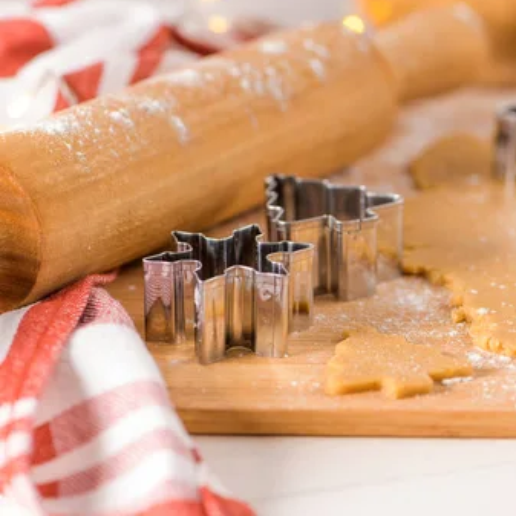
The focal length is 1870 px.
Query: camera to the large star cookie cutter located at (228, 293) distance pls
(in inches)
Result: Roughly 18.6 inches.
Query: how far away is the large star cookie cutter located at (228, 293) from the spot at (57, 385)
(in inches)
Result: Roughly 1.9 inches.
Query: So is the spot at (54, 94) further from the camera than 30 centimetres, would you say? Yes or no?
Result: Yes.
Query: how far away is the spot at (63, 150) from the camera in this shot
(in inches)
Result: Roughly 19.5 inches.
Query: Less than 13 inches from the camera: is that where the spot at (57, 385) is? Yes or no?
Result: No.
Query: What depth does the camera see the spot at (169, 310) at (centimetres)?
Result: Roughly 47.8 centimetres.
